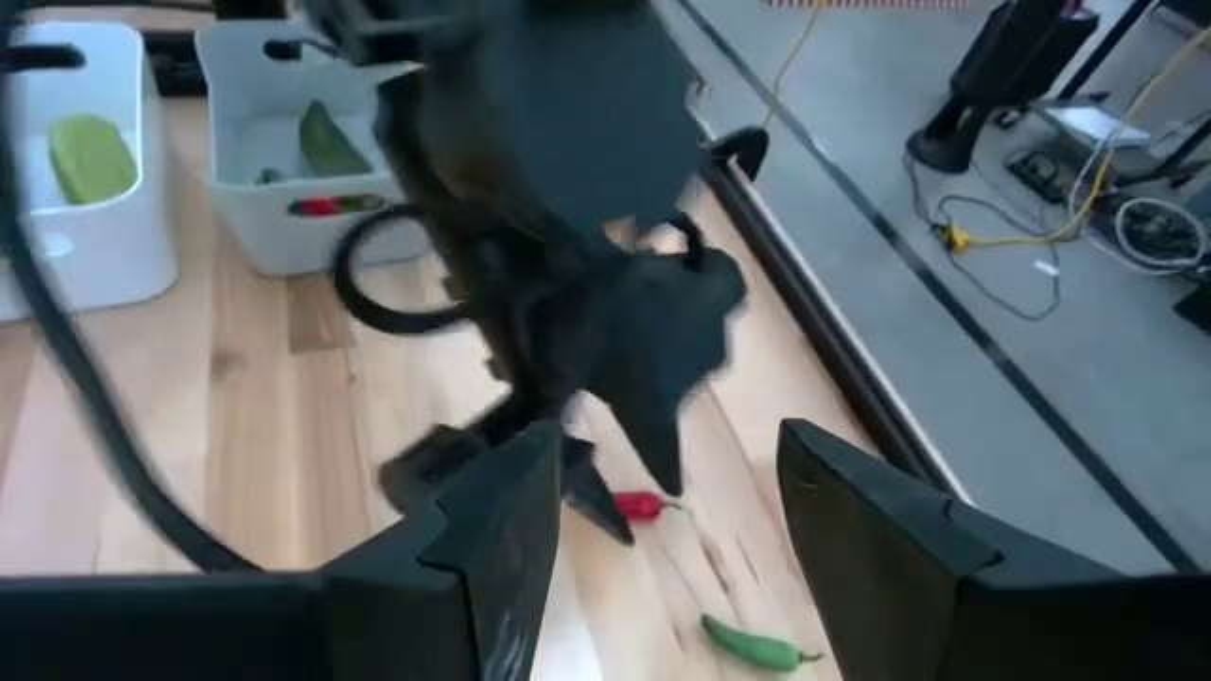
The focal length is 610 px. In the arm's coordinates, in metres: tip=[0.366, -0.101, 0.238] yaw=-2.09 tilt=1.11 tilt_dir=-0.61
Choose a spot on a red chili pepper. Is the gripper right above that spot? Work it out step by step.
Red chili pepper: at (640, 504)
Going straight down, the gripper lands: below the picture
Offset right in the picture ~ 0.045 m
Offset up in the picture ~ 0.107 m
Picture right, in the arm's axes = (cos(yaw), sin(yaw)) = (cos(-2.09), sin(-2.09)) = (-0.496, -0.868)
Picture up, in the arm's axes = (-sin(yaw), cos(yaw)) = (0.868, -0.496)
Move = offset right * picture right + offset up * picture up = 0.045 * (-0.496, -0.868) + 0.107 * (0.868, -0.496) = (0.071, -0.092) m
Target = tip + move = (0.366, -0.101) + (0.071, -0.092) = (0.437, -0.193) m
Length of the move = sqrt(0.071**2 + (-0.092)**2) = 0.116 m
Lined up (within 0.02 m)? 0.116 >= 0.02, so no
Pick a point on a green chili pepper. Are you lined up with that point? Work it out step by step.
Green chili pepper: at (763, 651)
Going straight down, the gripper lands: below the picture
Offset right in the picture ~ 0.108 m
Offset up in the picture ~ 0.033 m
Picture right, in the arm's axes = (cos(yaw), sin(yaw)) = (cos(-2.09), sin(-2.09)) = (-0.496, -0.868)
Picture up, in the arm's axes = (-sin(yaw), cos(yaw)) = (0.868, -0.496)
Move = offset right * picture right + offset up * picture up = 0.108 * (-0.496, -0.868) + 0.033 * (0.868, -0.496) = (-0.025, -0.110) m
Target = tip + move = (0.366, -0.101) + (-0.025, -0.110) = (0.341, -0.211) m
Length of the move = sqrt((-0.025)**2 + (-0.110)**2) = 0.113 m
Lined up (within 0.02 m)? 0.113 >= 0.02, so no
